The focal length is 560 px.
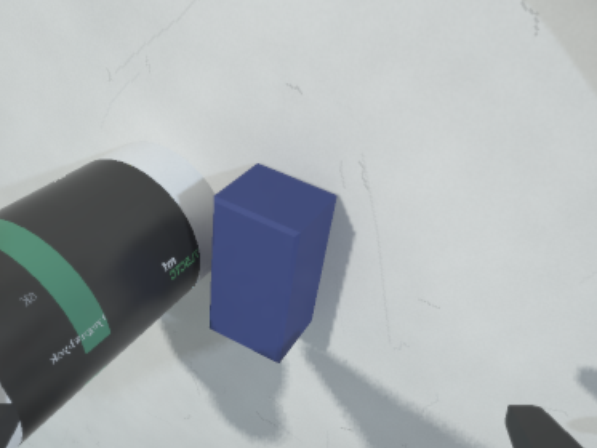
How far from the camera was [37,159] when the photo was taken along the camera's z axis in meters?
0.214

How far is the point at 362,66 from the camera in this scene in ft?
0.441

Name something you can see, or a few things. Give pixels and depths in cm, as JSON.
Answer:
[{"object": "bottle", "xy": [4, 312], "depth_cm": 12.3}, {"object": "block", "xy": [268, 258], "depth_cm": 14.7}]

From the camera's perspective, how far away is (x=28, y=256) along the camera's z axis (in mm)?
133

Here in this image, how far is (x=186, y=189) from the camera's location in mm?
171

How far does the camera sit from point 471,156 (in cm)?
13.2

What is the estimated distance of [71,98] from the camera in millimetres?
189

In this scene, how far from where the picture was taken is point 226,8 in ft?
0.476

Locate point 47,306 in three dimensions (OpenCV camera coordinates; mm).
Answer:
(-57, 19, 130)

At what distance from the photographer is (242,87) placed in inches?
6.06
